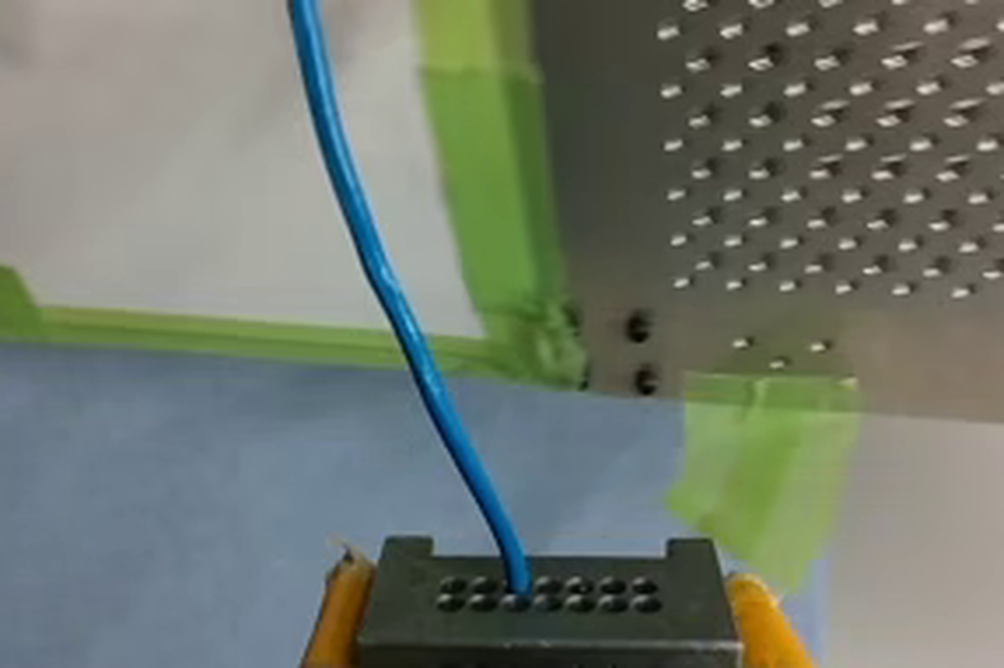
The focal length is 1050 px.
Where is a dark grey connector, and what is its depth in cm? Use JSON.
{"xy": [533, 613], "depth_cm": 11.7}
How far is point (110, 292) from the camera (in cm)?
51.4
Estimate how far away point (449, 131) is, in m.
0.38
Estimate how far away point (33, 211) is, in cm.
48.8
